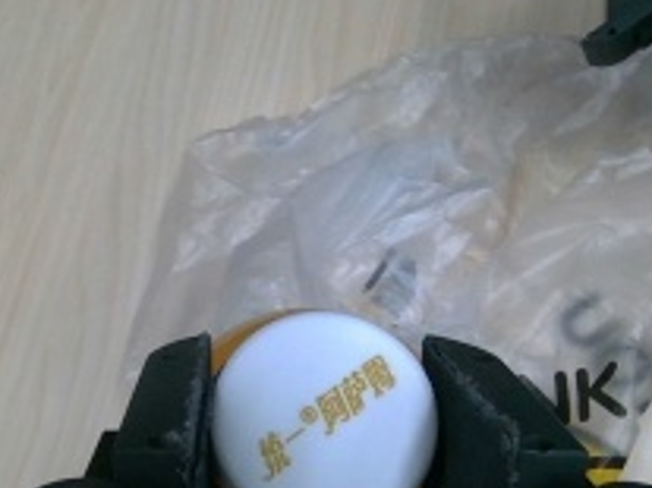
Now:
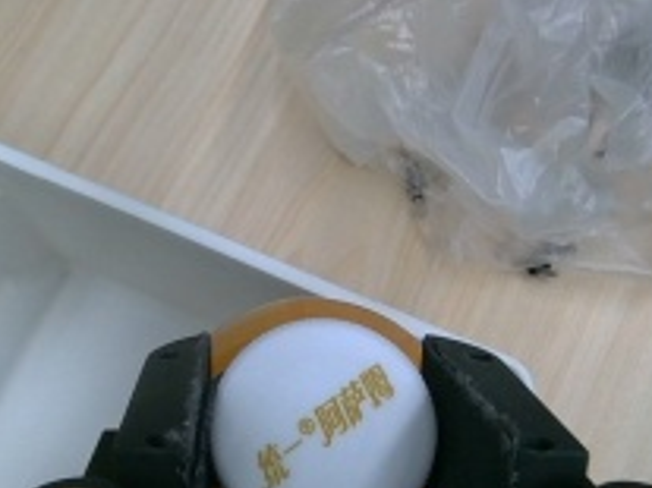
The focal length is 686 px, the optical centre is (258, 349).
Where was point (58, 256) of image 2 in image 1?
out of view
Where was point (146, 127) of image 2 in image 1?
out of view
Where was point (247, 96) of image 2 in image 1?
out of view
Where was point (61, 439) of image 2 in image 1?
out of view
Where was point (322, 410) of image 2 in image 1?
moved
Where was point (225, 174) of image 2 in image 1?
out of view
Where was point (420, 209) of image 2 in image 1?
out of view
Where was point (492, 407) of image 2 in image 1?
on the gripper
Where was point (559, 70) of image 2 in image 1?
out of view
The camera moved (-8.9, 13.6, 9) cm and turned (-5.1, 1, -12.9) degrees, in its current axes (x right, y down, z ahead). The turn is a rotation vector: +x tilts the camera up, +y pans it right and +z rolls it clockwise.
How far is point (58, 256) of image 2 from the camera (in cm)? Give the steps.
In image 1: out of view, so can't triangulate
Estimated depth ~ 26.2 cm
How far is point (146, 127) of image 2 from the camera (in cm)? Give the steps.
In image 1: out of view, so can't triangulate
Estimated depth ~ 28.3 cm
